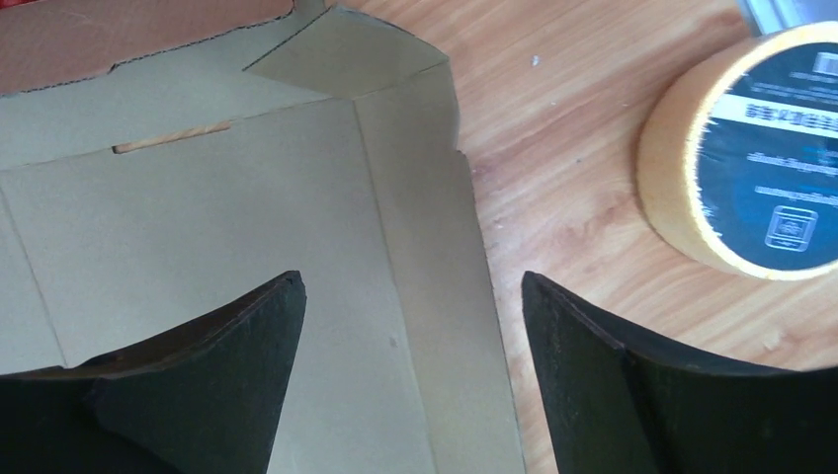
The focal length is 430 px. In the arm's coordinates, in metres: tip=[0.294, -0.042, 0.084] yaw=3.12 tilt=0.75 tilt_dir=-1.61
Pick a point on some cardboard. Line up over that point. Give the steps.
Cardboard: at (321, 192)
Going straight down, the gripper lands at: (402, 253)
Offset right in the picture ≈ -0.040 m
Offset up in the picture ≈ 0.031 m
Picture right, in the arm's axes = (cos(yaw), sin(yaw)) = (cos(3.12), sin(3.12)) = (-1.000, 0.022)
Picture up, in the arm's axes = (-sin(yaw), cos(yaw)) = (-0.022, -1.000)
Move = offset right × picture right + offset up × picture up = -0.040 × (-1.000, 0.022) + 0.031 × (-0.022, -1.000) = (0.039, -0.032) m
Goal = tip + move = (0.294, -0.042) + (0.039, -0.032) = (0.333, -0.074) m
Length of the move = √(0.039² + (-0.032)²) = 0.050 m
Lined up before moving (within 0.02 m)? 0.050 ≥ 0.02, so no
